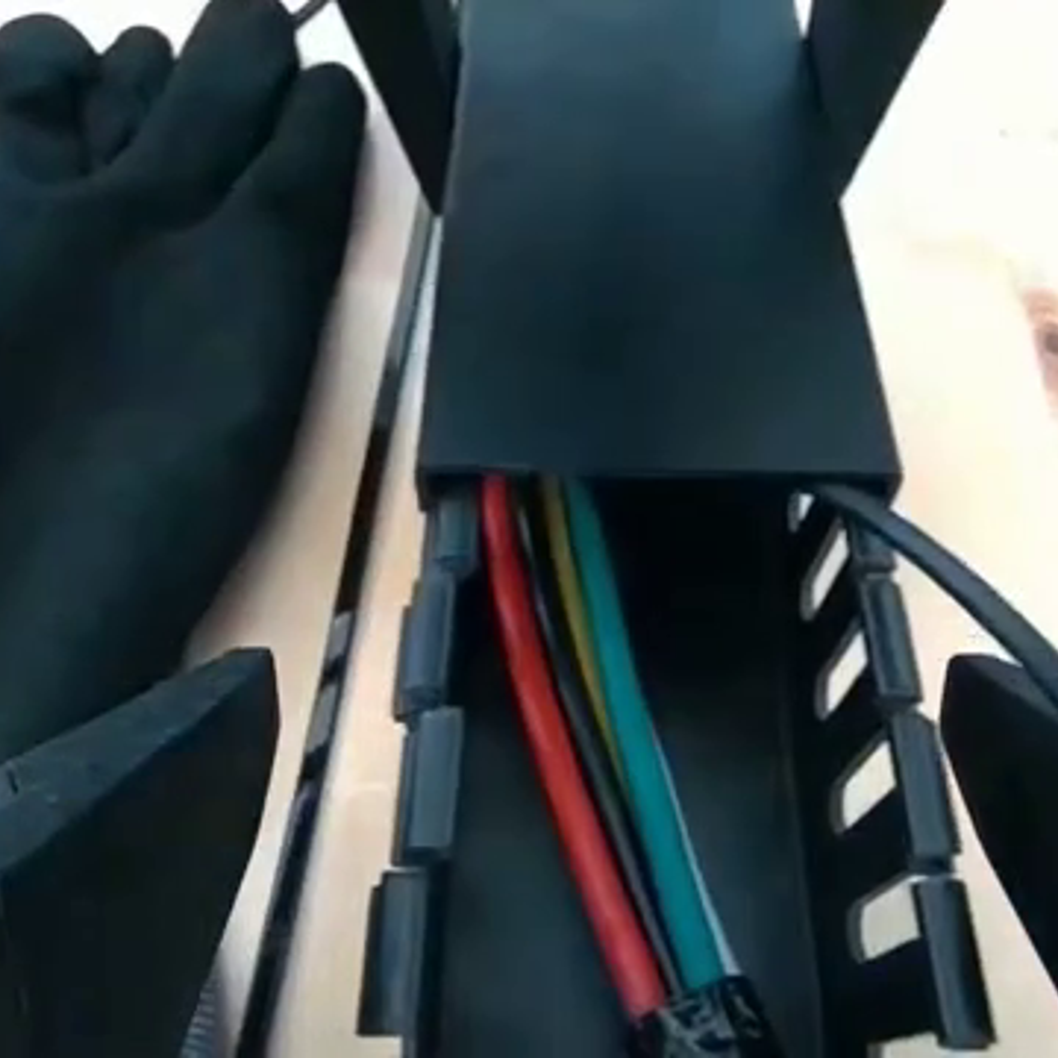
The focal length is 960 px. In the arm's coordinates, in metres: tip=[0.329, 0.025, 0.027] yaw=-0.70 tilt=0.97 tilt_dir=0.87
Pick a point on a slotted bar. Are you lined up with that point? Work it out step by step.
Slotted bar: pixel (648, 886)
Spot straight below the gripper: (622, 722)
Offset right in the image ≈ 0.003 m
Offset up in the image ≈ -0.017 m
Image right, in the arm's axes = (cos(yaw), sin(yaw)) = (cos(-0.70), sin(-0.70)) = (0.765, -0.644)
Image up, in the arm's axes = (-sin(yaw), cos(yaw)) = (0.644, 0.765)
Move = offset right · image right + offset up · image up = 0.003 · (0.765, -0.644) + (-0.017) · (0.644, 0.765) = (-0.009, -0.015) m
Target = tip + move = (0.329, 0.025) + (-0.009, -0.015) = (0.320, 0.010) m
Length of the move = √((-0.009)² + (-0.015)²) = 0.017 m
Lined up (within 0.02 m)? 0.017 < 0.02, so yes
